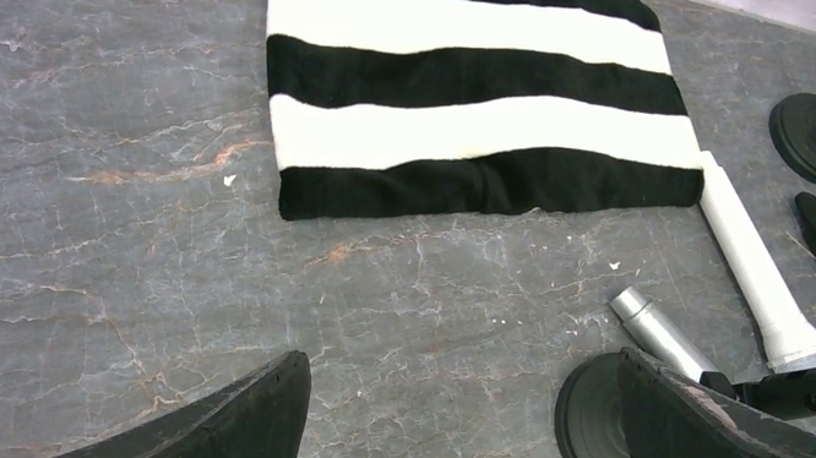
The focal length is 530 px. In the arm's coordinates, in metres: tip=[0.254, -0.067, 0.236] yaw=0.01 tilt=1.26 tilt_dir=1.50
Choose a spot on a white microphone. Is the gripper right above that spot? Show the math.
White microphone: pixel (797, 348)
Going straight down, the gripper lands at: (376, 441)
Gap right in the image ≈ 0.334 m
Gap up in the image ≈ 0.077 m
Image right, in the arm's axes = (cos(yaw), sin(yaw)) = (cos(0.01), sin(0.01)) = (1.000, 0.010)
Image up, in the arm's axes = (-sin(yaw), cos(yaw)) = (-0.010, 1.000)
Move = gap right × image right + gap up × image up = 0.334 × (1.000, 0.010) + 0.077 × (-0.010, 1.000) = (0.333, 0.080) m
Target = tip + move = (0.254, -0.067) + (0.333, 0.080) = (0.587, 0.013) m
Distance to move = √(0.333² + 0.080²) = 0.342 m
Lined up (within 0.02 m)? 0.342 ≥ 0.02, so no
